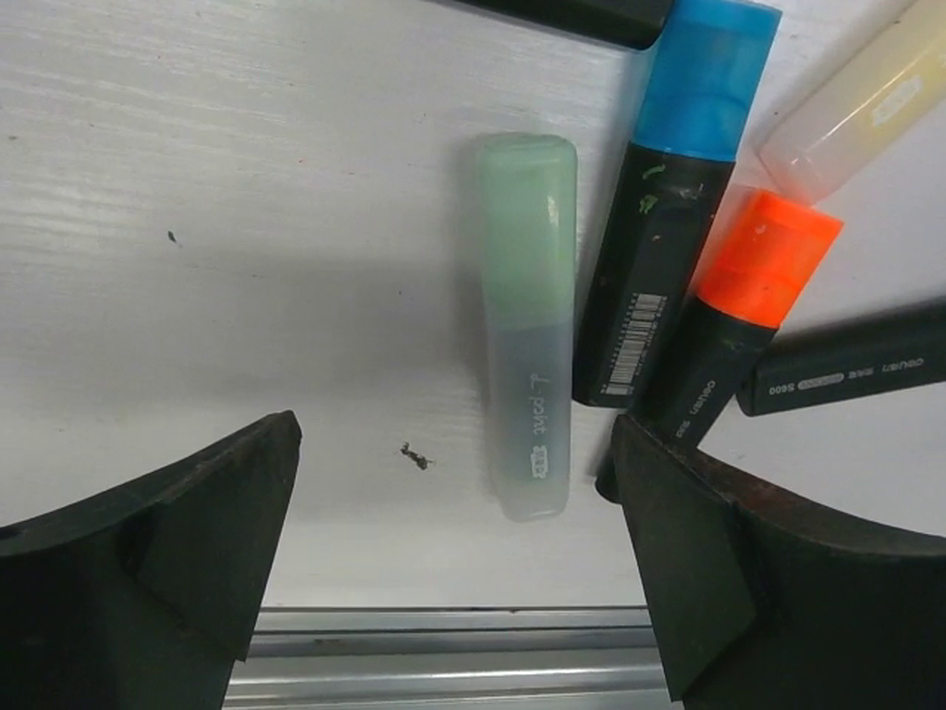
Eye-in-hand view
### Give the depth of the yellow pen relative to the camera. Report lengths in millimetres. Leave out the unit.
134

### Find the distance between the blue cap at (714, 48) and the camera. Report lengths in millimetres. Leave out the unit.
125

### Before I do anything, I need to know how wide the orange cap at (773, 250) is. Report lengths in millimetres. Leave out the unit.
25

